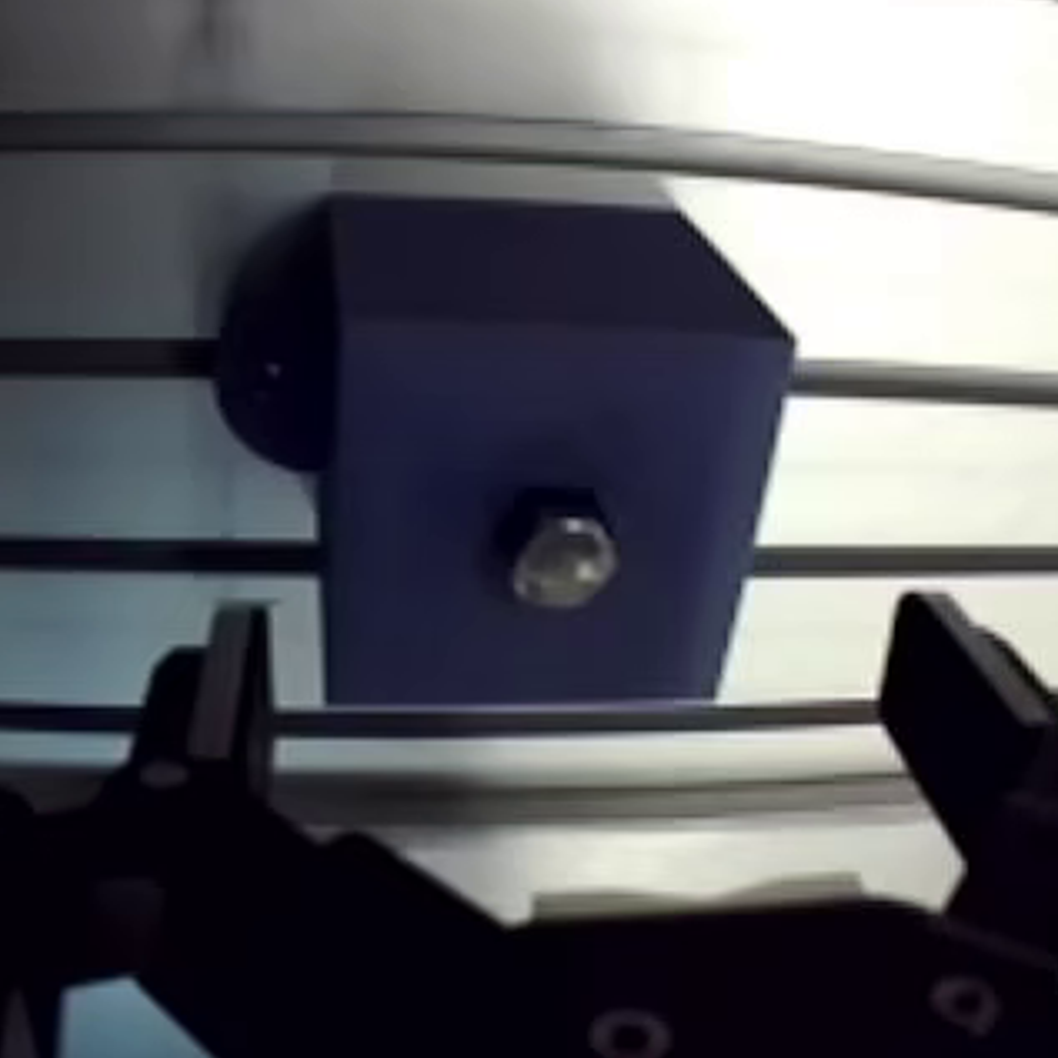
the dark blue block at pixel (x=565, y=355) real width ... 0.074 meters.
